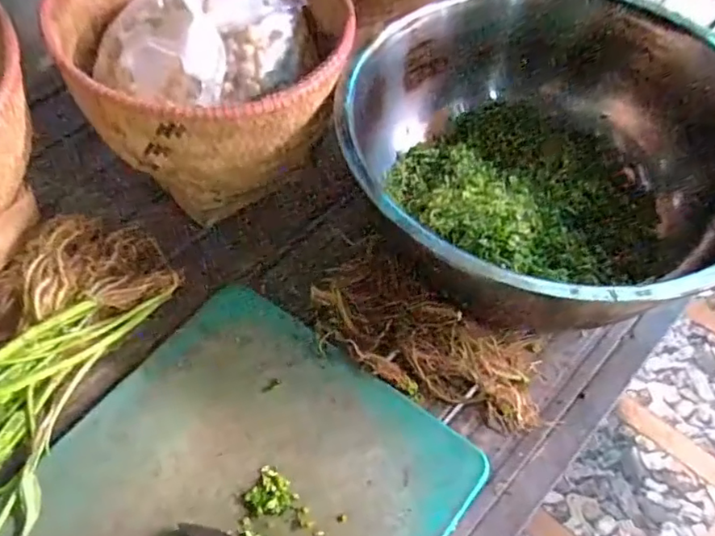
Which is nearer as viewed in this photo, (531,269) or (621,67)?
(531,269)

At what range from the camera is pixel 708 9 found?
85.7 cm

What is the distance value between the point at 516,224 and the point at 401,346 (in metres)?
0.162

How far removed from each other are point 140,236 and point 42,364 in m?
0.161

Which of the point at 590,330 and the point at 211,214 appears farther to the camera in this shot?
the point at 211,214

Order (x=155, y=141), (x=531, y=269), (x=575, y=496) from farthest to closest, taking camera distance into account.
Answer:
(x=575, y=496)
(x=531, y=269)
(x=155, y=141)

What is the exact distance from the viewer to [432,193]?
23.77 inches

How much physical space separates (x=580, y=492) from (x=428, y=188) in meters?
1.081

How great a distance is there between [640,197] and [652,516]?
110.1 centimetres

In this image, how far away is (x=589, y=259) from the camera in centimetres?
57.2

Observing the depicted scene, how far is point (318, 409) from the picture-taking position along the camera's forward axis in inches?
19.27

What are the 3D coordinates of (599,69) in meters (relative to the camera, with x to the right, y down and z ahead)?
(0.256, -0.205, 0.650)

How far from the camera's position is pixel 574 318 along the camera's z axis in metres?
0.553

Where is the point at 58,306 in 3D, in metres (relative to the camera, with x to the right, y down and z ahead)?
(-0.281, 0.039, 0.527)

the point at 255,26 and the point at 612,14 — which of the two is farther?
the point at 612,14

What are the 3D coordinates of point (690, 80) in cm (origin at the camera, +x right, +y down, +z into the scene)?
(32.1, -17.6, 59.3)

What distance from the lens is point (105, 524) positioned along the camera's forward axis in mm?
426

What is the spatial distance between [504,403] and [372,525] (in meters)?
0.159

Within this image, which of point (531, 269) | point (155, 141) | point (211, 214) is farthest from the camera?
point (211, 214)

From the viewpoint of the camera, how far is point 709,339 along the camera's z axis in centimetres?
160.9

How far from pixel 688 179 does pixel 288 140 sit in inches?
14.97

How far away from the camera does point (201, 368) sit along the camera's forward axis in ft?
1.673

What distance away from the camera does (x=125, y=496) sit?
0.439m
